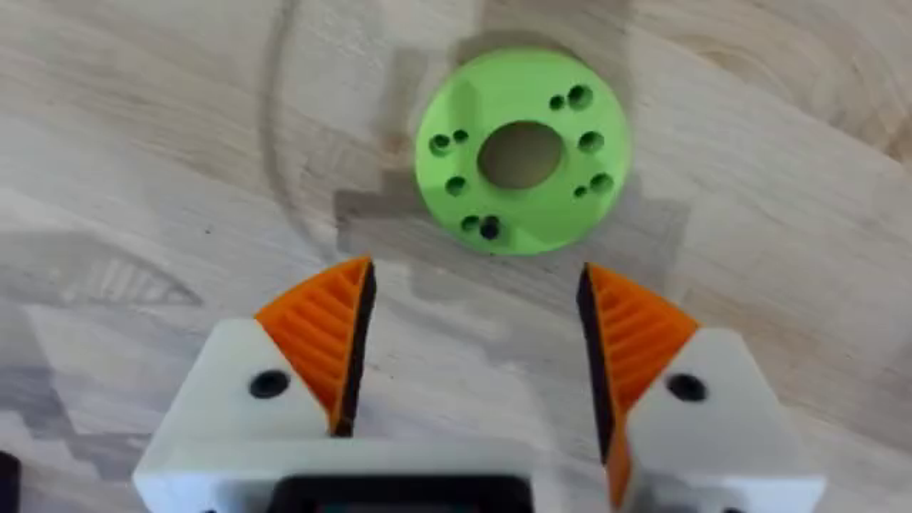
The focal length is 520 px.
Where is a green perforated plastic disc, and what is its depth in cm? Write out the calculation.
Pixel: (520, 84)
Edge pixels: (416, 151), (630, 151)
Span in pixels = 630 − 416 = 214 px
Actual span ≈ 8.8 cm
Depth = focal length × actual span ÷ span in pixels = 520 × 8.8 ÷ 214 = 21.4 cm
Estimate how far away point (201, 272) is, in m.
0.27
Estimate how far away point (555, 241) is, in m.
0.23
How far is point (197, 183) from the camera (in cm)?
24.4
